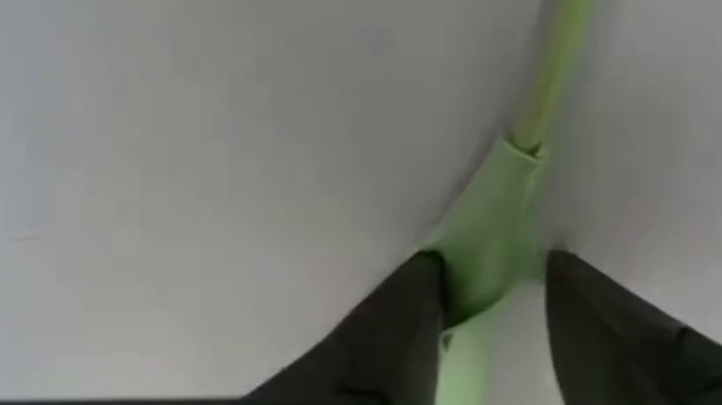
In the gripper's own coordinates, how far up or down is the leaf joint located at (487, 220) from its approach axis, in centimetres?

up by 1.5 centimeters

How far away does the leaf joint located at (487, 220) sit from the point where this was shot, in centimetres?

9.8 centimeters

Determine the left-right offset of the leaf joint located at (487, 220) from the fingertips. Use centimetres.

left by 0.2 centimeters

